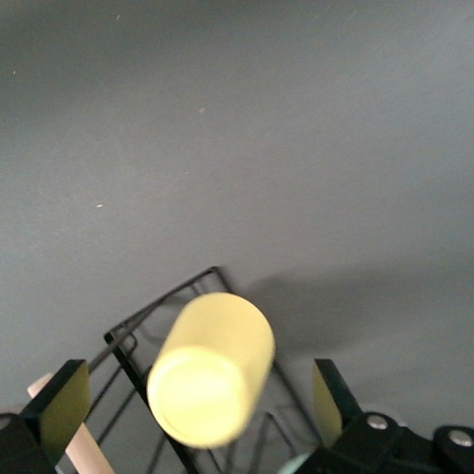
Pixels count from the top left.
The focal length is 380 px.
A grasp on the yellow cup requires a jaw opening of about 2.5 inches.
The camera is separated from the yellow cup by 7.9 inches.
